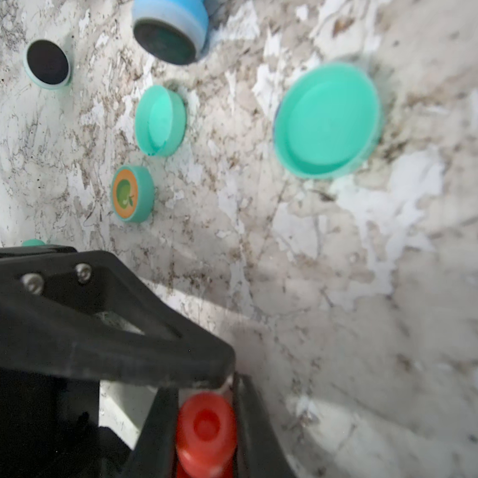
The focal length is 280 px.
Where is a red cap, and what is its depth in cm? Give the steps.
Location: (205, 427)
Edges: (176, 437), (236, 437)
Apparent span = 236 − 176 = 60 px
Physical span ≈ 1.5 cm
Depth = focal length × physical span ÷ apparent span = 280 × 1.5 ÷ 60 = 7.0 cm
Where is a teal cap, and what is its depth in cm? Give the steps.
Location: (329, 120)
Edges: (275, 120), (383, 120)
Apparent span = 383 − 275 = 108 px
Physical span ≈ 2.6 cm
Depth = focal length × physical span ÷ apparent span = 280 × 2.6 ÷ 108 = 6.7 cm
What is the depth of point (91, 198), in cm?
17.5
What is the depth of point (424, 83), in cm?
6.4
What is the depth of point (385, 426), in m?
0.072
